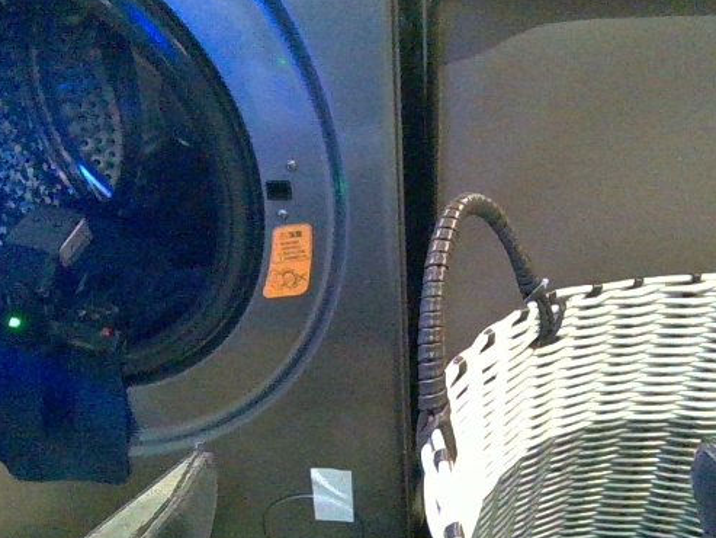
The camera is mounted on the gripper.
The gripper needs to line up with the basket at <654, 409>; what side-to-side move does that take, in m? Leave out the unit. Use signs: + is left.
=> -0.192
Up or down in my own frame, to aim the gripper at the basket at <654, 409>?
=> down
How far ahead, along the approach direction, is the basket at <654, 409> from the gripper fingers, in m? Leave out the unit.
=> 0.276
